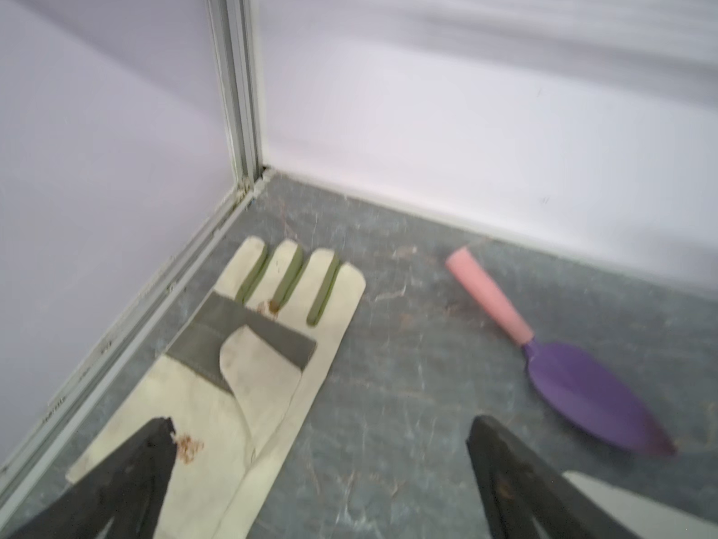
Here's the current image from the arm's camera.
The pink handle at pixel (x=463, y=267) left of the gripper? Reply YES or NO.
NO.
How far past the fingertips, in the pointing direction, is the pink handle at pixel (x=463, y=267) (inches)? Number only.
8.5
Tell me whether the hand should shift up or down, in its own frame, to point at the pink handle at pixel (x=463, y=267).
down
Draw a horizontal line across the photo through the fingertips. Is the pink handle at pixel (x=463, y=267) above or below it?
Above.
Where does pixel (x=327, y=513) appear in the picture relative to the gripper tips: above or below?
Below.
